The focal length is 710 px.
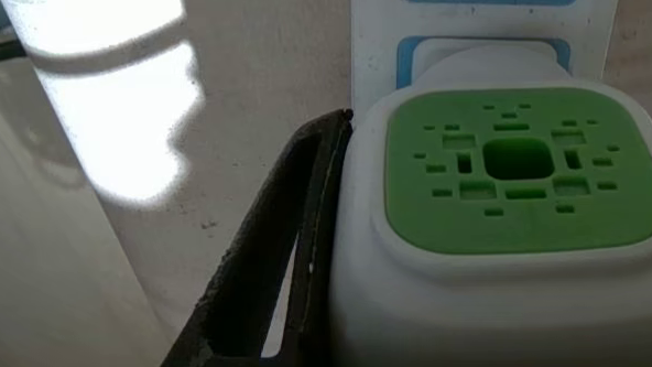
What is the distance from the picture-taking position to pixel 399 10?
0.126 metres

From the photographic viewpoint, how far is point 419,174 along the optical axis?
85 mm

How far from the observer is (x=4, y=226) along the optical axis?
1.325m

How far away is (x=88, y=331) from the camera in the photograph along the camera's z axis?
1.462 meters

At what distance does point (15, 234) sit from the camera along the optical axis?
1333 millimetres

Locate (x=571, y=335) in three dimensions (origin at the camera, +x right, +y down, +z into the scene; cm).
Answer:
(2.5, 1.6, 7.1)

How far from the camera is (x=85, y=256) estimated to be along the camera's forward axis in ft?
4.424

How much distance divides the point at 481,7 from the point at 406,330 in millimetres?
71

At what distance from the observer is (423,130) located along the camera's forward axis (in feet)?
0.298

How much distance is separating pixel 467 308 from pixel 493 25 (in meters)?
0.069

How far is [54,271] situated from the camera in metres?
1.378

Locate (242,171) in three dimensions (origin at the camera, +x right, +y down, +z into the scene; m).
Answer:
(-0.022, -0.003, 0.202)

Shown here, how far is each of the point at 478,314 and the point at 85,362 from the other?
1557 millimetres

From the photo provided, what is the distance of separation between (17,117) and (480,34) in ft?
3.846

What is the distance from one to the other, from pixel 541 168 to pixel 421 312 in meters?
0.026

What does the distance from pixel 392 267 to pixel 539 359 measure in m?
0.018

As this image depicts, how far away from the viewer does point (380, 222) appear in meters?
0.081

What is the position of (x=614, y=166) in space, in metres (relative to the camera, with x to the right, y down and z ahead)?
(0.035, -0.002, 0.082)
